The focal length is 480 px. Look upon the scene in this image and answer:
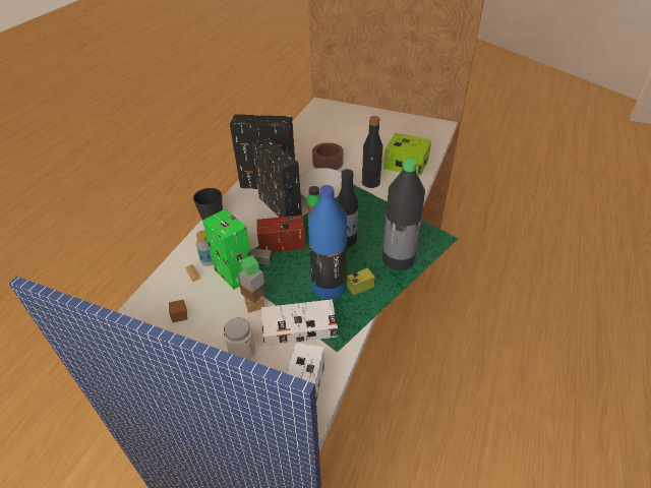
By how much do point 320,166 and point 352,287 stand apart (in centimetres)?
55.7

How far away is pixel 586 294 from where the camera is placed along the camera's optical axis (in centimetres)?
218.3

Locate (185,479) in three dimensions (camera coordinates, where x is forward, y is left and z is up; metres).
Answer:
(1.332, 0.384, -0.647)

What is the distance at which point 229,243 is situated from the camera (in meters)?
1.149

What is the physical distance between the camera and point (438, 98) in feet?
5.992

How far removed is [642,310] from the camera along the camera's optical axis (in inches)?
83.07

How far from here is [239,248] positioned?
1181 mm

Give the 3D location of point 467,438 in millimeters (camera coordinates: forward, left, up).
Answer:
(1707, -500, -686)

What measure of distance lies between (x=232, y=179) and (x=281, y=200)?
5.163ft

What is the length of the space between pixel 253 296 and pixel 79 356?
0.386 m

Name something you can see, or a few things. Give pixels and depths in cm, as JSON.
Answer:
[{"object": "cube", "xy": [178, 310], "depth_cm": 115.5}, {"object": "bottle", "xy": [349, 205], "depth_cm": 126.2}, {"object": "box", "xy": [407, 149], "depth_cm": 157.8}]

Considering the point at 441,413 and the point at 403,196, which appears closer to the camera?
the point at 403,196

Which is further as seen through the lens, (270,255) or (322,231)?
(270,255)

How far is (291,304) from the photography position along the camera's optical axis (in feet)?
3.810

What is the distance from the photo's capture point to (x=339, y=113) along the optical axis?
6.321ft

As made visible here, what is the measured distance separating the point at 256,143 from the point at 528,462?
4.528ft

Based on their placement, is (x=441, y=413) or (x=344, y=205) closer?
(x=344, y=205)

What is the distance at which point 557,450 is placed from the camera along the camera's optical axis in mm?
1670
